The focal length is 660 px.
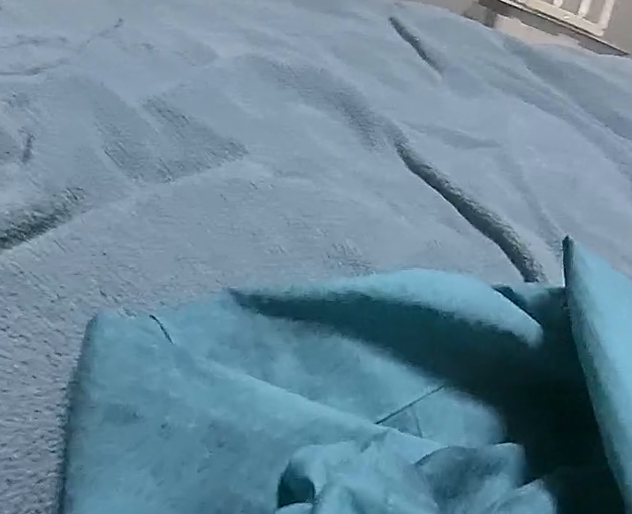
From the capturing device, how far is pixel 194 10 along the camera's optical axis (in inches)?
22.70

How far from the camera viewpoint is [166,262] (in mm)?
218

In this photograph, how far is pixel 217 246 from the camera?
0.24 meters

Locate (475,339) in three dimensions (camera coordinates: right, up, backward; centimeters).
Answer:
(4.9, -2.4, -19.4)

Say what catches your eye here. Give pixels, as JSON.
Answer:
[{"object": "crumpled teal garment", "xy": [333, 422]}]

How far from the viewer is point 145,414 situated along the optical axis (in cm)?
14.2

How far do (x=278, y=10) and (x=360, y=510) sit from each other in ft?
1.97

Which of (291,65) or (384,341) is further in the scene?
(291,65)

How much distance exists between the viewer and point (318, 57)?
532 millimetres

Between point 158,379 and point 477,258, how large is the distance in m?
0.20

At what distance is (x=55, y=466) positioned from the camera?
0.14 metres

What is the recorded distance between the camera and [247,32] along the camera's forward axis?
0.54m

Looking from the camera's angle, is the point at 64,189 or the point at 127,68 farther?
the point at 127,68

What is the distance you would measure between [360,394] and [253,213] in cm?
10.8

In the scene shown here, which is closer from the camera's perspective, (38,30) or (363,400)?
(363,400)

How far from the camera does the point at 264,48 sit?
507mm

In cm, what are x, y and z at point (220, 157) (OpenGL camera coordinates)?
(-4.4, 4.8, -30.9)

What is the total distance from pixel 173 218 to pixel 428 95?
35.2cm
